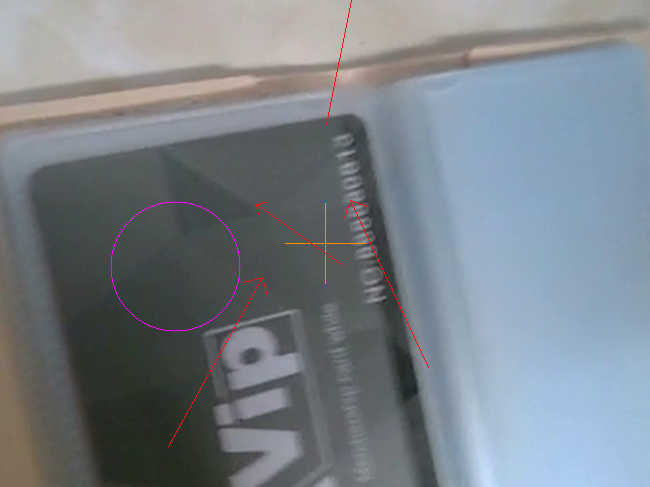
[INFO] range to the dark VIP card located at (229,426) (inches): 4.4
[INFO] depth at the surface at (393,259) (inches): 5.1
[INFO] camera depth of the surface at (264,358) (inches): 4.6
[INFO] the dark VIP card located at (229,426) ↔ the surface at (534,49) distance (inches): 4.0
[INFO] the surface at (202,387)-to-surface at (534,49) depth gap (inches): 2.1
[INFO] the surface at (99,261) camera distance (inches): 4.2
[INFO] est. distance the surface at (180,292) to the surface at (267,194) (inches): 0.8
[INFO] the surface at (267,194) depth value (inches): 4.7
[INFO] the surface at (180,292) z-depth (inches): 4.4
